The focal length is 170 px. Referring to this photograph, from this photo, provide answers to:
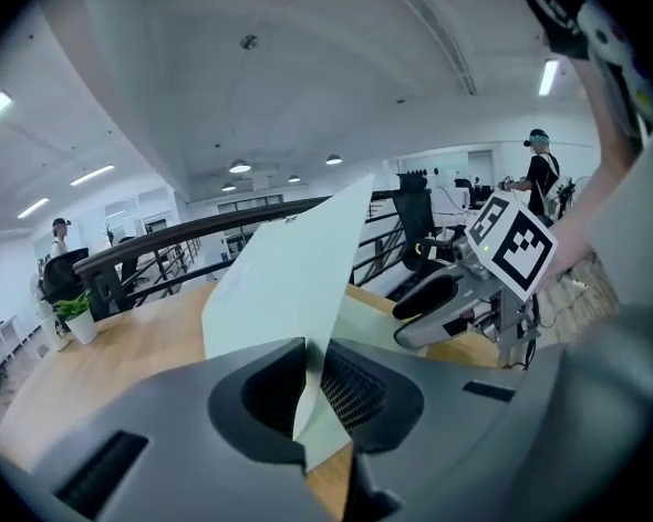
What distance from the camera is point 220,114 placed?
243.8 centimetres

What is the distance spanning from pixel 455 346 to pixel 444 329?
0.544 ft

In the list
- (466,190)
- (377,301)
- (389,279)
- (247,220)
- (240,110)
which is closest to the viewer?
(377,301)

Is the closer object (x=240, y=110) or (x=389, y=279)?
(x=389, y=279)

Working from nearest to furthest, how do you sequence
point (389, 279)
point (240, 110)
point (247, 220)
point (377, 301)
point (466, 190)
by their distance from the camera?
point (377, 301) → point (247, 220) → point (466, 190) → point (389, 279) → point (240, 110)

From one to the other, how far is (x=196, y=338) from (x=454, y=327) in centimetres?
47.3

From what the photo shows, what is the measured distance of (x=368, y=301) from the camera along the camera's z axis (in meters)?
0.40

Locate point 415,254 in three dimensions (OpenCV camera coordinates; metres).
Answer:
(0.775, -0.049, 1.365)

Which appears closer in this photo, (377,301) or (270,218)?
(377,301)

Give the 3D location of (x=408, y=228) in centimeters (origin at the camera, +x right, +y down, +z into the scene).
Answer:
(71.5, -27.8, 135.5)

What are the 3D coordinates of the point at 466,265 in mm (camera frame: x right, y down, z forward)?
(157, 7, 158)

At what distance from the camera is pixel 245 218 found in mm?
759

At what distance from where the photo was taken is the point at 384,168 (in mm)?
5750

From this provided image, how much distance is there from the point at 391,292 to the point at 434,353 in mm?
1533

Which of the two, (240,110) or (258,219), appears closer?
(258,219)

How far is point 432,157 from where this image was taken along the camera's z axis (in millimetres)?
5213

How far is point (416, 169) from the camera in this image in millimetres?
6030

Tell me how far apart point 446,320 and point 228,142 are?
559.9 cm

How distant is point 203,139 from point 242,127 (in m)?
1.11

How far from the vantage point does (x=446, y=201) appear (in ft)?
4.66

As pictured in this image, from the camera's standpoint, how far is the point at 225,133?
3.15 meters

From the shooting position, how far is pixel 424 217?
4.771 feet

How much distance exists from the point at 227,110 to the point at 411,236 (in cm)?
419.8
